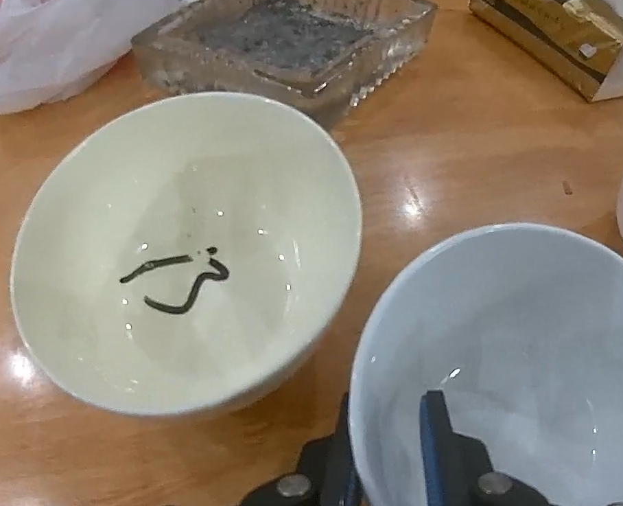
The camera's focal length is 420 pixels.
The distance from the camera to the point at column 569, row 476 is 11.5 centimetres.
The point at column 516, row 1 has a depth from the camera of 27.3 centimetres.
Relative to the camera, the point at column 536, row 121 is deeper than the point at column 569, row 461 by 12.7 centimetres.
